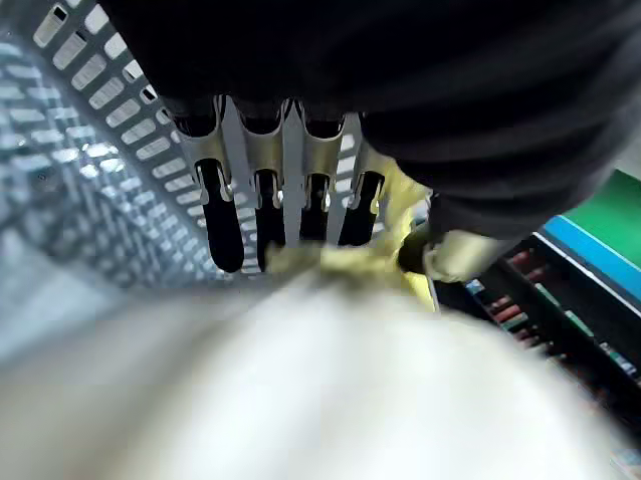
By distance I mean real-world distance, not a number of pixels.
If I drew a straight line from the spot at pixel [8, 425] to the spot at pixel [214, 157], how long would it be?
10 cm.
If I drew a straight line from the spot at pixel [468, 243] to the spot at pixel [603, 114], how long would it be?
4 cm.
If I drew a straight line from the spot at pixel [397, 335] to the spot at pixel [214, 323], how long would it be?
5 cm.
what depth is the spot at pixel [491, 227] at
8 cm.
